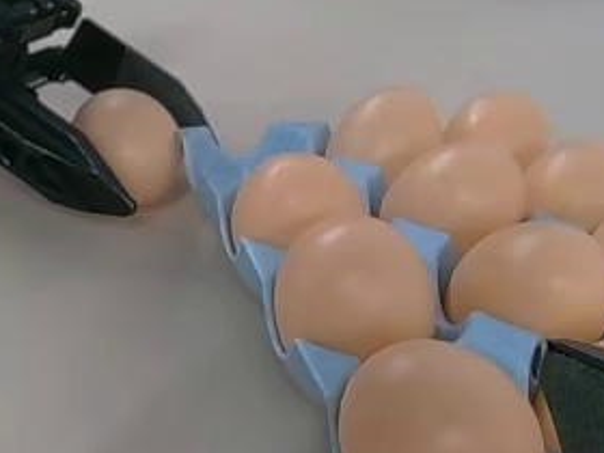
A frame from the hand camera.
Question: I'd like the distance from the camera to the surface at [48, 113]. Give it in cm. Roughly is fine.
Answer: I'd estimate 30cm.

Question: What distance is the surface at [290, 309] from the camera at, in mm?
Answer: 221mm from the camera.

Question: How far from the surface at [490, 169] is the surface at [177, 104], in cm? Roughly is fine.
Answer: It's about 13cm.

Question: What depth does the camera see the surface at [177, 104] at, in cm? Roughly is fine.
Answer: 35cm or so.

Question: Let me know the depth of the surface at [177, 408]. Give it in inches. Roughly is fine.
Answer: I'd say 9in.

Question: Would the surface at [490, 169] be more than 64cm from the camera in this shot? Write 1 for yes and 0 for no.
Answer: 0

